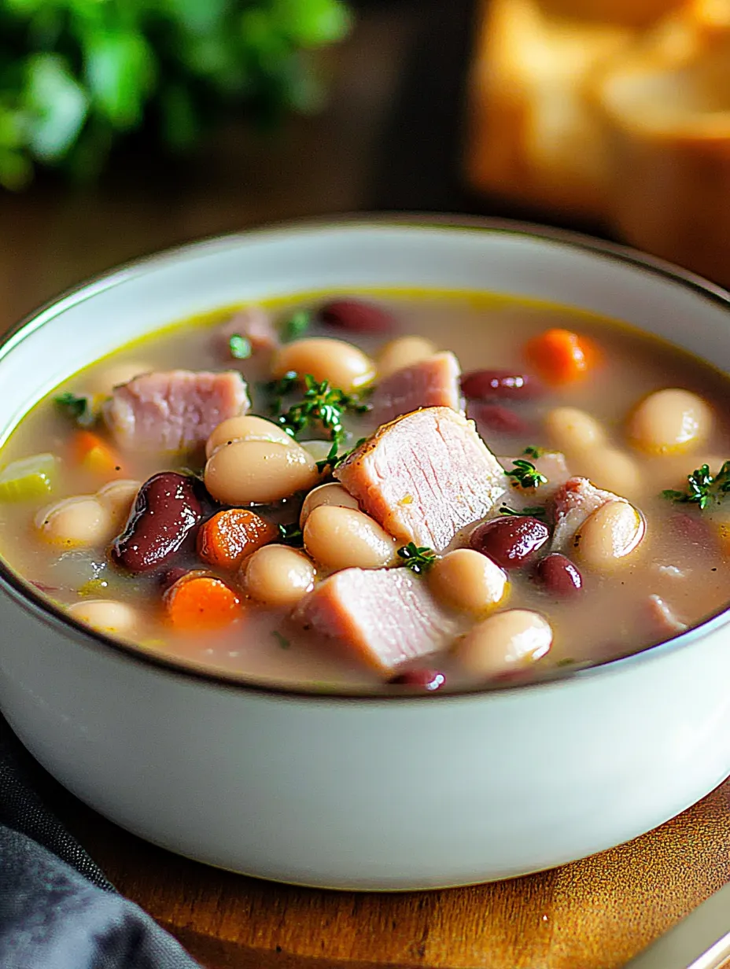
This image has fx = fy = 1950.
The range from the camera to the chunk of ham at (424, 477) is 27.6 cm.
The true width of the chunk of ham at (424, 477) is 2.4 cm.
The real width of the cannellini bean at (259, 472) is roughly 0.9 cm.
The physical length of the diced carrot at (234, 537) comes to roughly 1.1 cm.
